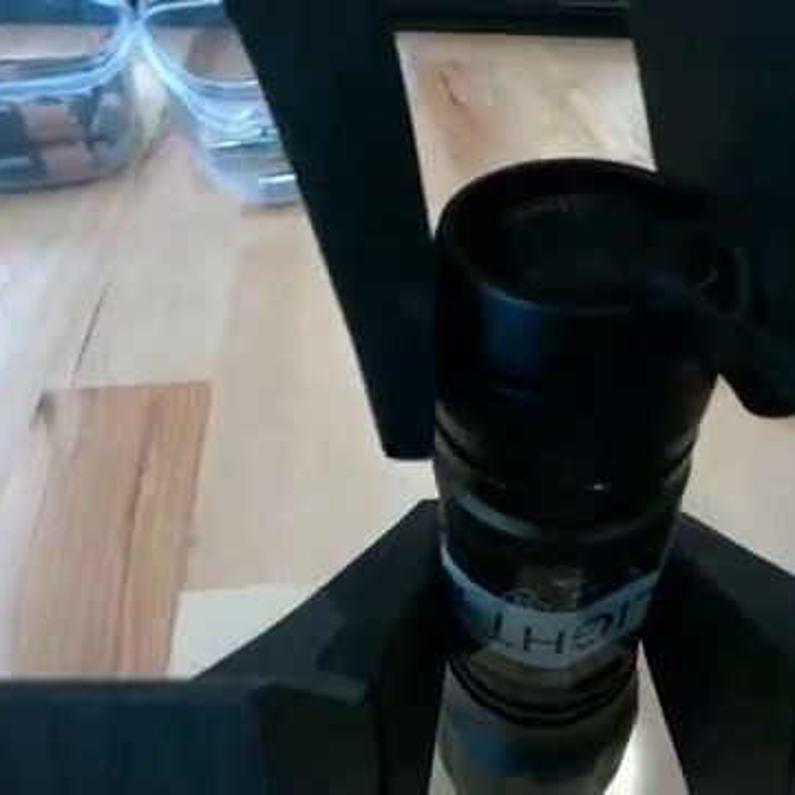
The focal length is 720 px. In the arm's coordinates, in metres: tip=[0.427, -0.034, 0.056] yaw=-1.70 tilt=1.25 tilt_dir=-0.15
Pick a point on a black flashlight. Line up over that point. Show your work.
Black flashlight: at (570, 420)
Going straight down, the gripper lands at: (542, 527)
Offset right in the picture ≈ -0.004 m
Offset up in the picture ≈ -0.026 m (measured in the arm's xy plane; from this camera angle, the point appears above the landing spot)
Picture right, in the arm's axes = (cos(yaw), sin(yaw)) = (cos(-1.70), sin(-1.70)) = (-0.129, -0.992)
Picture up, in the arm's axes = (-sin(yaw), cos(yaw)) = (0.992, -0.129)
Move = offset right · picture right + offset up · picture up = -0.004 · (-0.129, -0.992) + (-0.026) · (0.992, -0.129) = (-0.025, 0.007) m
Goal = tip + move = (0.427, -0.034) + (-0.025, 0.007) = (0.402, -0.027) m
Distance to move = √((-0.025)² + 0.007²) = 0.026 m
Lined up already (within 0.02 m)? 0.026 ≥ 0.02, so no
